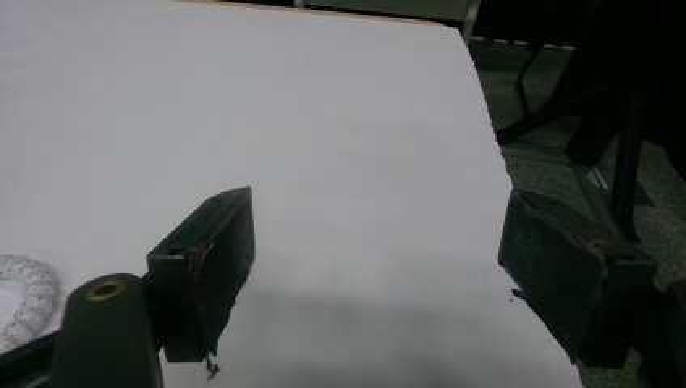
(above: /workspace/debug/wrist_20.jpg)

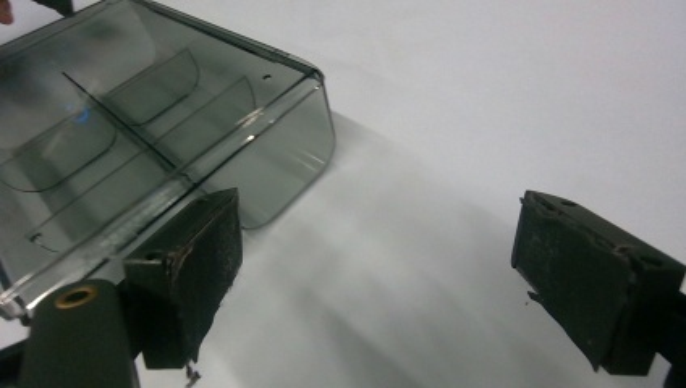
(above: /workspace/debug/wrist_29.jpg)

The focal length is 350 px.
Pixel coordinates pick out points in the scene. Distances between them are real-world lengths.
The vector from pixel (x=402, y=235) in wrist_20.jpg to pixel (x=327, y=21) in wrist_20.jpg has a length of 28.3 cm.
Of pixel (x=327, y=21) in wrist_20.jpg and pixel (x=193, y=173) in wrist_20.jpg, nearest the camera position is pixel (x=193, y=173) in wrist_20.jpg.
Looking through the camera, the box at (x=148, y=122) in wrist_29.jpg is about 21.5 cm away.
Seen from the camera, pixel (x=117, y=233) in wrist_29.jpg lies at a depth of 10.7 cm.
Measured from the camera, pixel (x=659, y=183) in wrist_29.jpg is 14.0 cm away.
